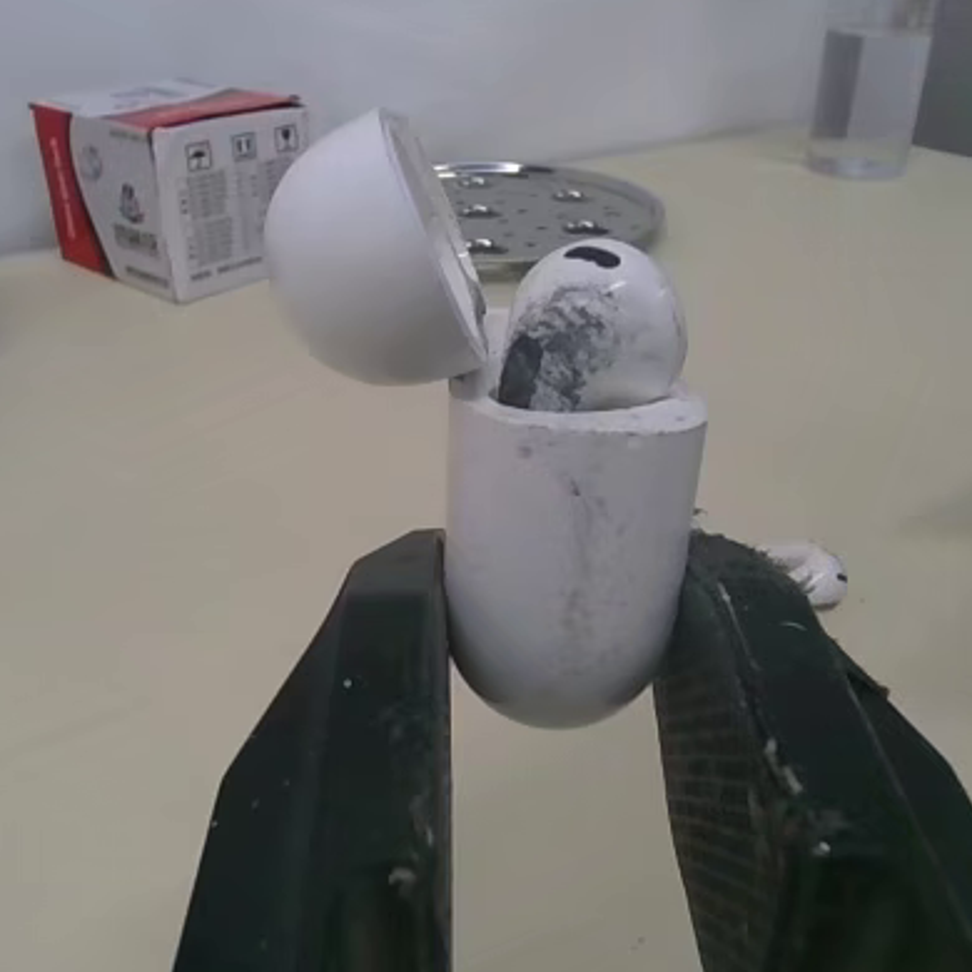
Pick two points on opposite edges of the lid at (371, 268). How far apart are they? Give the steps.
True size: about 2.0 cm
Opposite edges: (322, 138), (414, 383)
Size in pixels = sqrt((414 - 322)^2 + (383 - 138)^2) = 262 px
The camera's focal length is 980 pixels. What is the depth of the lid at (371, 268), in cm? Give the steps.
Depth = focal length * true size / size in pixels = 980 * 2.0 / 262 = 7.5 cm
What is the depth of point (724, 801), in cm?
6.9
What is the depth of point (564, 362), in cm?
7.5
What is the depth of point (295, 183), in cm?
7.4
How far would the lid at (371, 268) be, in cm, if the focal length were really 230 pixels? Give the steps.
Depth = focal length * true size / size in pixels = 230 * 2.0 / 262 = 1.8 cm
